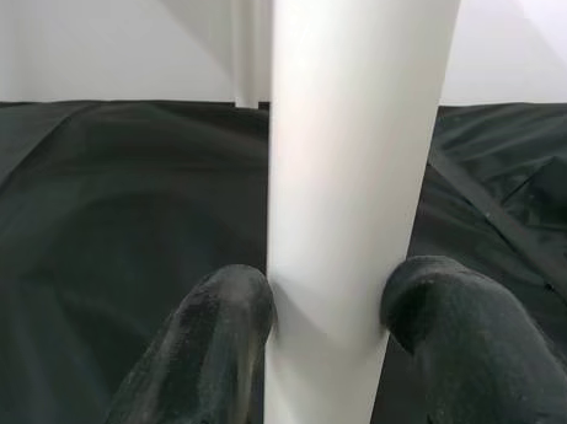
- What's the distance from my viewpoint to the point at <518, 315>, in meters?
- 0.070 meters
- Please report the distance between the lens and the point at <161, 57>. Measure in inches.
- 24.1 inches
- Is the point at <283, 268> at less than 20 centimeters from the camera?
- yes
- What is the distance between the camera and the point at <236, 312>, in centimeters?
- 7.6 centimeters
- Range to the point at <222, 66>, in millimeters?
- 616 millimeters
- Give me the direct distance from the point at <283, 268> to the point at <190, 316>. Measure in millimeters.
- 28 millimeters
